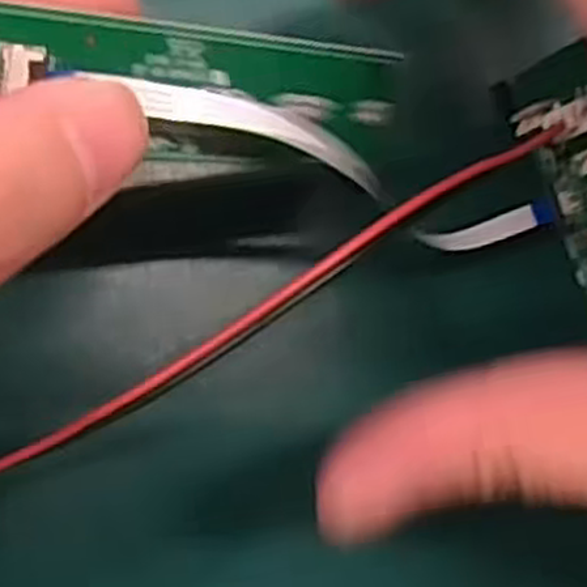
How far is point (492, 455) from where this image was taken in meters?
0.13

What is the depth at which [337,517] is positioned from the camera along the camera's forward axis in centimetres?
13.2

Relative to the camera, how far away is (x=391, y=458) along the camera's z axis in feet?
0.44

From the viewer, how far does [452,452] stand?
13.3cm

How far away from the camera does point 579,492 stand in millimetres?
131

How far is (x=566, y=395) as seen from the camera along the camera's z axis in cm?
13.2
